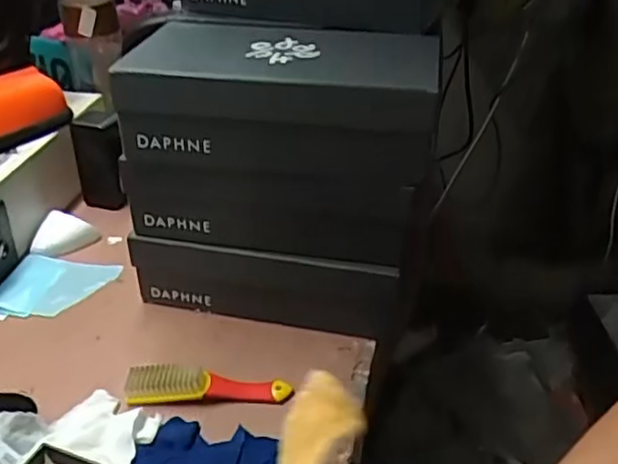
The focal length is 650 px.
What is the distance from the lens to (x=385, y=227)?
63.0 cm

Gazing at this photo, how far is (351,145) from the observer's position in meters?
0.583

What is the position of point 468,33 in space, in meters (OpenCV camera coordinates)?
(0.227, -0.283, 0.931)

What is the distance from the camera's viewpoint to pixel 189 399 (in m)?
0.622

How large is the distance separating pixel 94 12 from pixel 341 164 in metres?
0.509

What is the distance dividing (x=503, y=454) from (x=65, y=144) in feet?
2.522

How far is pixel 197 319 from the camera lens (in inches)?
29.07

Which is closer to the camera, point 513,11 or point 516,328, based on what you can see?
point 513,11

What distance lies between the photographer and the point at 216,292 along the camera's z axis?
71.3cm

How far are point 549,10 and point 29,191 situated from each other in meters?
0.713

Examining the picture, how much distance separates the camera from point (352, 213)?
2.015 feet

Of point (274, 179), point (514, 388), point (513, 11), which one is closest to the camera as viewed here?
point (274, 179)

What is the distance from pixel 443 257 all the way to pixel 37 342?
2.006 ft

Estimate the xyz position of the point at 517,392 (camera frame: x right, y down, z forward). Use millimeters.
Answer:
(339, 260, 1062)

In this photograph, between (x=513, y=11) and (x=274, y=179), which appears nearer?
(x=274, y=179)

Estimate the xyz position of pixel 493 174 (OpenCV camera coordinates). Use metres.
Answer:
(0.284, -0.089, 1.008)

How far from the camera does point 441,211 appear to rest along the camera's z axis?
0.990 m

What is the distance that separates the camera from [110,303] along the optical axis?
745mm

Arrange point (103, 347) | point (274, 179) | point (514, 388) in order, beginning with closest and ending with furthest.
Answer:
point (274, 179) → point (103, 347) → point (514, 388)

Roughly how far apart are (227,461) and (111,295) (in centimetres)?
28.5

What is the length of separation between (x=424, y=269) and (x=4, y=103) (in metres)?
0.644

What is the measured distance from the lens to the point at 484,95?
3.142ft

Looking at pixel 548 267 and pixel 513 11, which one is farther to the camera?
pixel 548 267
